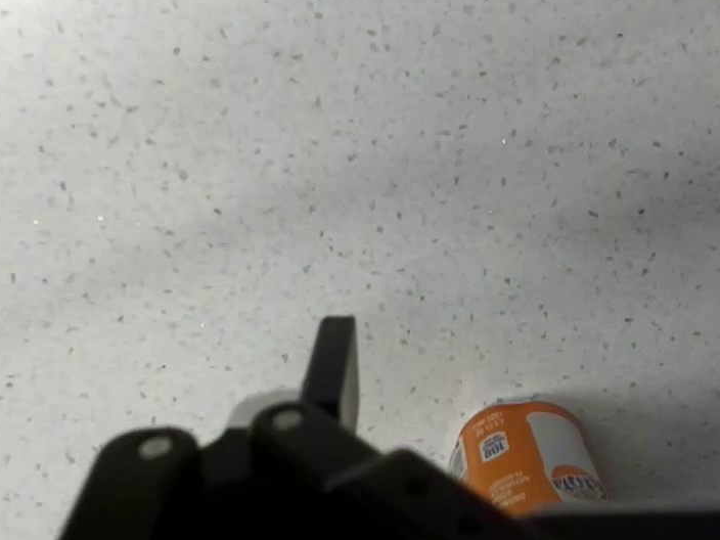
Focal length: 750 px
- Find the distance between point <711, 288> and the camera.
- Depth: 27.2 centimetres.
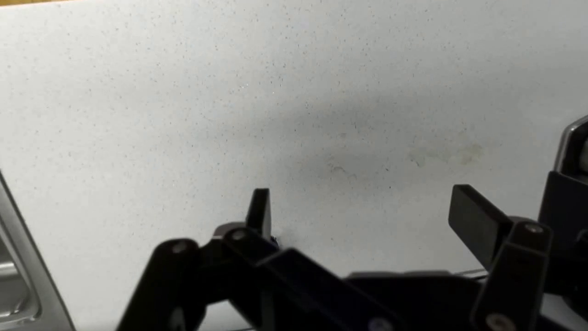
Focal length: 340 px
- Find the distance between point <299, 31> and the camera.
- Depth: 48.5 centimetres.
